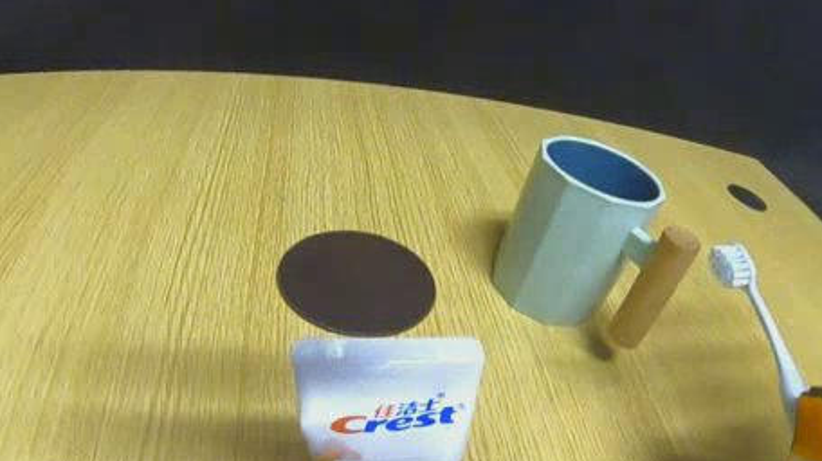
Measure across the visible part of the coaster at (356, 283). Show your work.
Physical size ≈ 9.5 cm
Edge pixels: (276, 283), (435, 283)
Apparent size = 435 - 276 = 159 px
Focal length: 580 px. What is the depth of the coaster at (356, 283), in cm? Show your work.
Depth = focal length × physical size / apparent size = 580 × 9.5 / 159 = 34.7 cm
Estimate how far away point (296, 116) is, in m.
0.476
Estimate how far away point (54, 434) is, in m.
0.226
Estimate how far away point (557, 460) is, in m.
0.272
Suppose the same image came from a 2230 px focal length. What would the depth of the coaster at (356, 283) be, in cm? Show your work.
Depth = focal length × physical size / apparent size = 2230 × 9.5 / 159 = 133.2 cm
